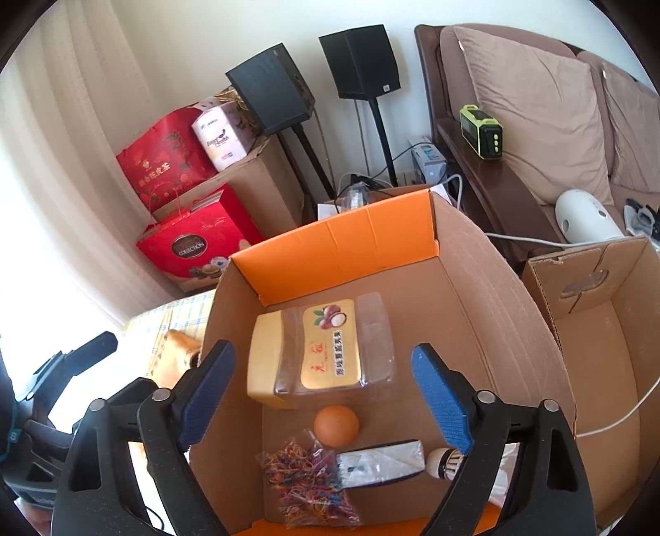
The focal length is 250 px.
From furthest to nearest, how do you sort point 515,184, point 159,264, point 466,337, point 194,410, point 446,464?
point 159,264 > point 515,184 > point 466,337 > point 446,464 > point 194,410

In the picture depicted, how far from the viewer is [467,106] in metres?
0.436

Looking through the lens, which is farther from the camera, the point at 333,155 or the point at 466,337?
the point at 333,155

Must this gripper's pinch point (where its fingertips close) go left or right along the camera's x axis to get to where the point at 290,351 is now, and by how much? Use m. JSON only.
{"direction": "left", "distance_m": 0.029}

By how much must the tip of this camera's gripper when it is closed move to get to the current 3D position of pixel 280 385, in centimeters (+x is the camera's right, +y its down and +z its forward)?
(-3.6, 5.3, 5.8)

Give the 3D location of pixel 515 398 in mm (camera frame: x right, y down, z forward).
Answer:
(155, 100, 143)

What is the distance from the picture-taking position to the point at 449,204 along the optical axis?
21.2cm

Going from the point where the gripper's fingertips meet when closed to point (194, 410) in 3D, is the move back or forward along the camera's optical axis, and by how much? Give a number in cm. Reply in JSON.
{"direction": "back", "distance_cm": 5.9}

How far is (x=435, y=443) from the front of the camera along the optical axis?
0.164 metres

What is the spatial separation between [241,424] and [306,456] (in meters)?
0.067

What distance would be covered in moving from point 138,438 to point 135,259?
2.051 ft

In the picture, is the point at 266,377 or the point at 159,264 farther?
the point at 159,264

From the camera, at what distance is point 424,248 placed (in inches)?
11.06

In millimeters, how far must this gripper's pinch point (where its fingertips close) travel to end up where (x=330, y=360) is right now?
66

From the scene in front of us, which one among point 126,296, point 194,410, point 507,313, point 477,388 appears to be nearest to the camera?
point 194,410

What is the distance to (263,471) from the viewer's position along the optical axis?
0.615 feet

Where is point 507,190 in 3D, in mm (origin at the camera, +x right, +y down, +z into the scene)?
(330, -150, 348)

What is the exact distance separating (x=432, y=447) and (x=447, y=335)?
110mm

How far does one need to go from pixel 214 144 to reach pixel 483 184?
24.10 inches

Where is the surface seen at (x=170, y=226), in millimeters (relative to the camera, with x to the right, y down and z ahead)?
(-379, -117, 541)

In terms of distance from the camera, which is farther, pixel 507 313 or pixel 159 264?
pixel 159 264

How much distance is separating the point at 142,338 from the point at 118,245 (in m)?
0.246

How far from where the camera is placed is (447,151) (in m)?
0.640

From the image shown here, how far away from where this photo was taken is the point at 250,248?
271 mm

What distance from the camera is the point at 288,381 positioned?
0.615ft

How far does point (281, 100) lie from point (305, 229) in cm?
46.1

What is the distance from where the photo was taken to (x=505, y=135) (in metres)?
0.436
